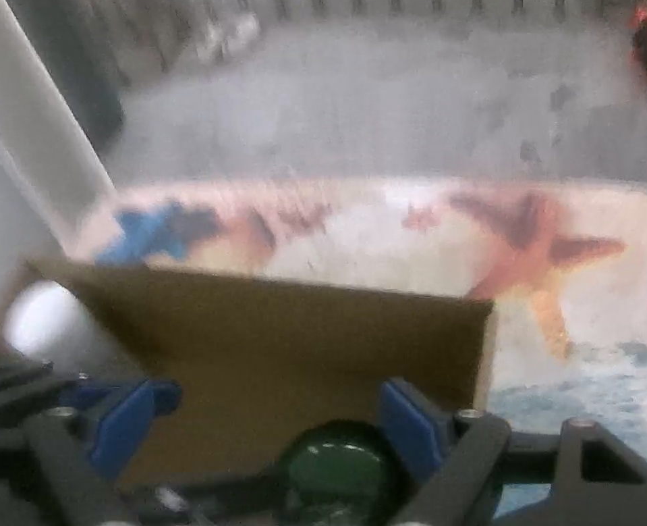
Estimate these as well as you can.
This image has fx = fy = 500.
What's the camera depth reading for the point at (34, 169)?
approximately 100.7 cm
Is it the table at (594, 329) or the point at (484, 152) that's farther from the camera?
the point at (484, 152)
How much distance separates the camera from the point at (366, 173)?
approximately 121.6 cm
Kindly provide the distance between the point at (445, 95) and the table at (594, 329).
approximately 114.4 cm
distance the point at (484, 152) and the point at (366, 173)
approximately 29.7 cm
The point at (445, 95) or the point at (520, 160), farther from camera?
the point at (445, 95)
